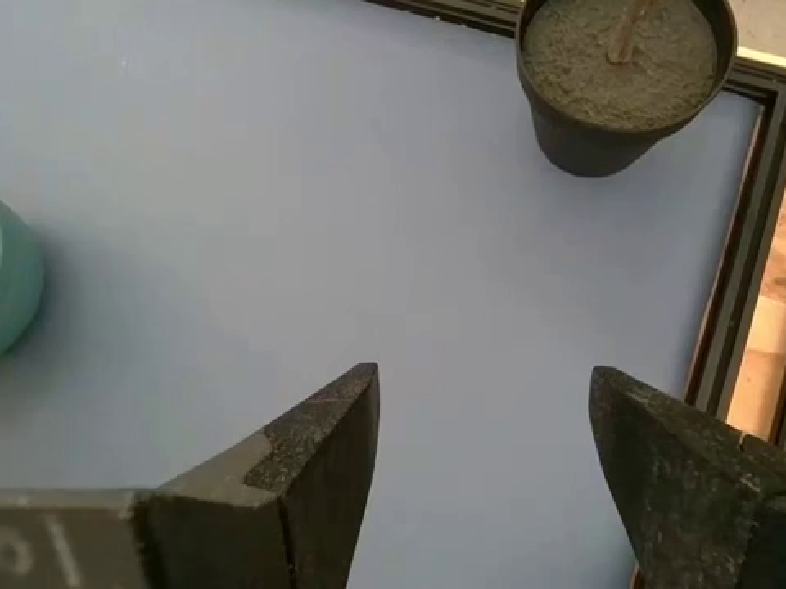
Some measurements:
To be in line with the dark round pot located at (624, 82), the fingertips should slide 9.5 cm right.
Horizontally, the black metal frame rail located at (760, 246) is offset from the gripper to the right.
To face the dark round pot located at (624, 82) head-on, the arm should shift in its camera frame up.
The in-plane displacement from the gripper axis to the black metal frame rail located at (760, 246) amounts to 20.1 cm right and 3.5 cm down.
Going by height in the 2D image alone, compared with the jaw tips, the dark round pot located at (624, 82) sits higher.
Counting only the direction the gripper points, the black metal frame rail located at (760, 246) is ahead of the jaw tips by 24.3 cm.
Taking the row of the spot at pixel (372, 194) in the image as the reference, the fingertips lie below it.
